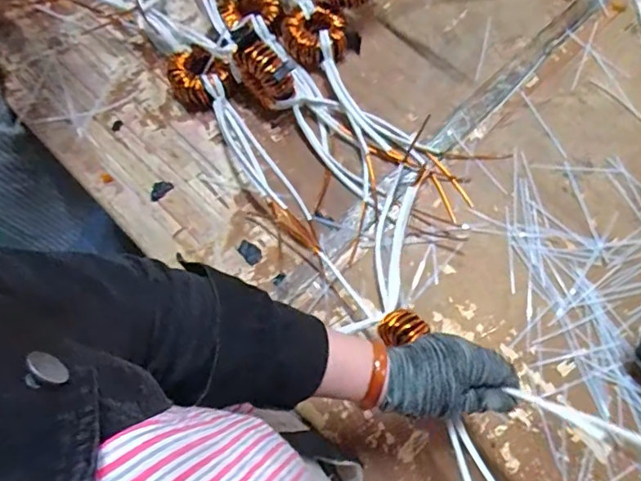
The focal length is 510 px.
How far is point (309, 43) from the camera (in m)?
0.70
